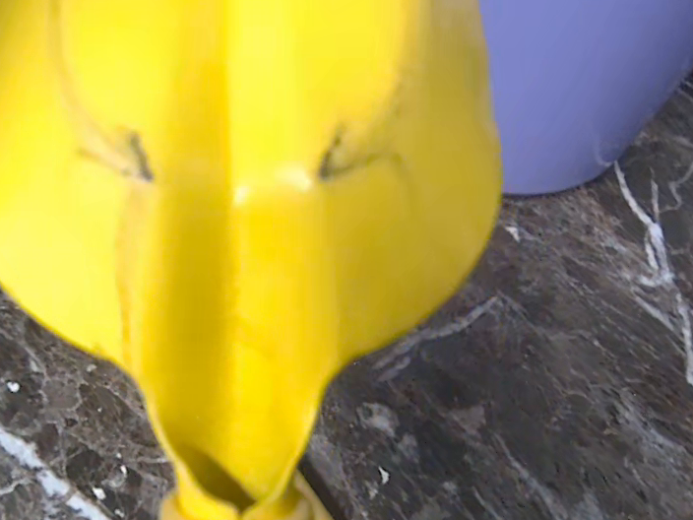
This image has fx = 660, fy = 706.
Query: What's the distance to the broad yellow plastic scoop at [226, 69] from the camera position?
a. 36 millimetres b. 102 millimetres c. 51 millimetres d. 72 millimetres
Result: d
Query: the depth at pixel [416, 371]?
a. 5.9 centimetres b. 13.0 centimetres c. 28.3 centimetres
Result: c
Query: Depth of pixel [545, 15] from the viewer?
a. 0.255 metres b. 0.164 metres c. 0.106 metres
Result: a
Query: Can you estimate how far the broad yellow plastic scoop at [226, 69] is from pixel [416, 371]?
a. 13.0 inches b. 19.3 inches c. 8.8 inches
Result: c
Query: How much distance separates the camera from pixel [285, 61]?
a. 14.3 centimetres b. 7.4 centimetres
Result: b
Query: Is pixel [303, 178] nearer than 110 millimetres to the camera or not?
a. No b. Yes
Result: b
